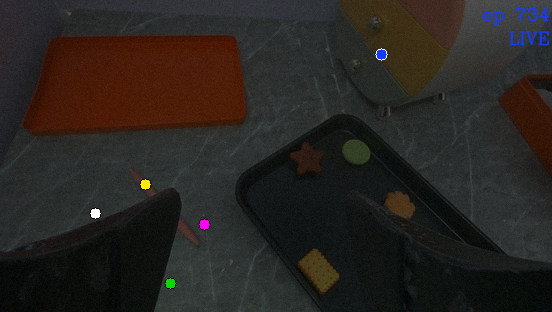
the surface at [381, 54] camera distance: 43.4cm
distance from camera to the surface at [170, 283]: 33.7cm
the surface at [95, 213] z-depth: 36.9cm
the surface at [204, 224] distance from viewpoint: 37.8cm
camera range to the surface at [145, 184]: 39.1cm
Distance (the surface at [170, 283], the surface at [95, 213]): 13.8cm
